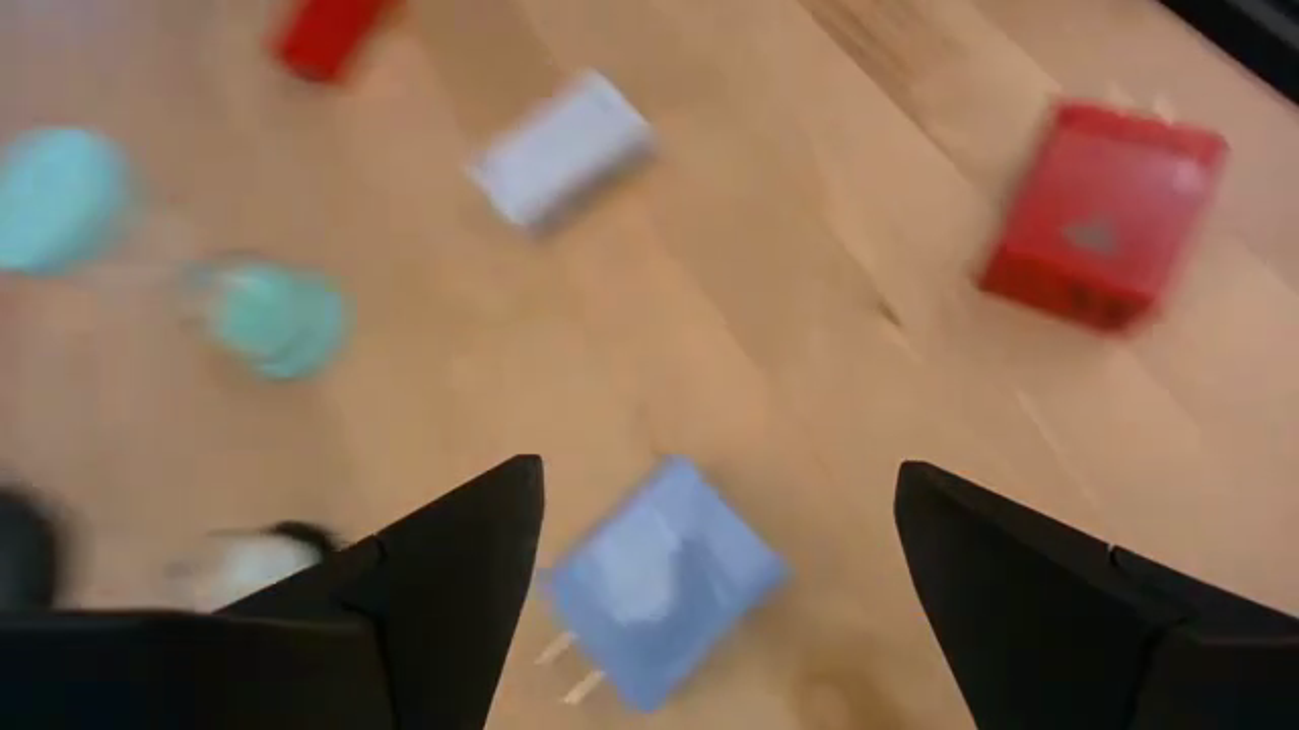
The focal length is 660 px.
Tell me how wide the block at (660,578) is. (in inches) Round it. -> My estimate is 2 in.
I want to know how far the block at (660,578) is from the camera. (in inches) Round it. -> Roughly 7 in.
